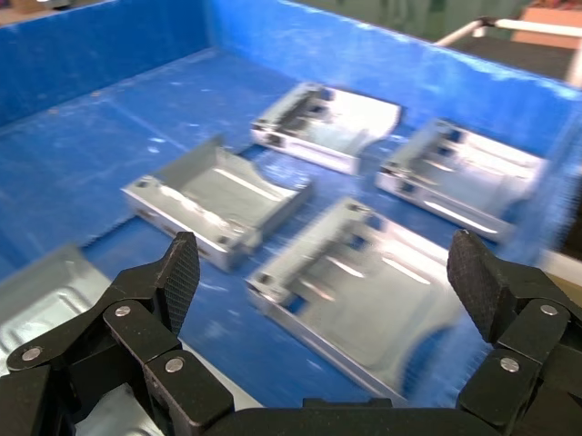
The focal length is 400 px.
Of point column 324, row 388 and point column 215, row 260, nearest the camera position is point column 324, row 388.
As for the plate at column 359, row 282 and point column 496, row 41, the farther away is point column 496, row 41.
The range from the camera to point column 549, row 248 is 7.5 inches.
